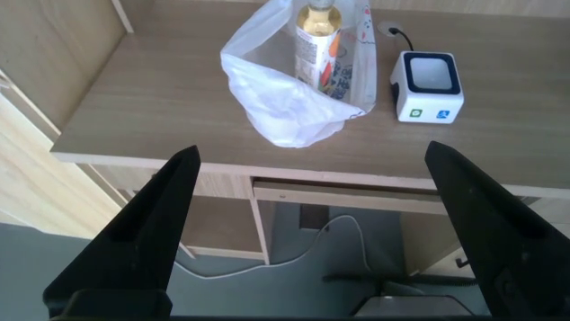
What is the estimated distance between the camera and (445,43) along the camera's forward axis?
66.6 centimetres

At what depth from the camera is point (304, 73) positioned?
53.2 centimetres

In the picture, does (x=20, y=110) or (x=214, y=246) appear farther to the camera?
(x=214, y=246)

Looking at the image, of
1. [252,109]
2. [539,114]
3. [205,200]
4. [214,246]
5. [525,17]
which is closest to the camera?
[252,109]

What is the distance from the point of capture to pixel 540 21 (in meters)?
0.720

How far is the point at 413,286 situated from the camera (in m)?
1.045

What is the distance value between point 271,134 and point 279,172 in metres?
0.066

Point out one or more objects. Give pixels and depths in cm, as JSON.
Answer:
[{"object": "scanner", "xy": [429, 84], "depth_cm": 50.0}, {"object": "shopping bag", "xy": [284, 106], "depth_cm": 42.4}]

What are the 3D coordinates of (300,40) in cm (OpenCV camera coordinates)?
(2.5, -19.5, 49.0)

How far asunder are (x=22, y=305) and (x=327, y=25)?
4.406 ft

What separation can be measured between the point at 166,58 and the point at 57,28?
0.182 metres

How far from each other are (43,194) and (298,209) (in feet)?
2.713

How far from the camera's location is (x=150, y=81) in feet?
1.914

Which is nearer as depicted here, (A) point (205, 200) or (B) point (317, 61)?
(B) point (317, 61)

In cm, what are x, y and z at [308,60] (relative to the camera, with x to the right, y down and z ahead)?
(3.9, -16.6, 50.4)

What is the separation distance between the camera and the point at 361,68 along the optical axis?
525 millimetres

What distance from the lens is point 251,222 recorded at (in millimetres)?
1051

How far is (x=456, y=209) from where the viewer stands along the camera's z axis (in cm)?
10.9
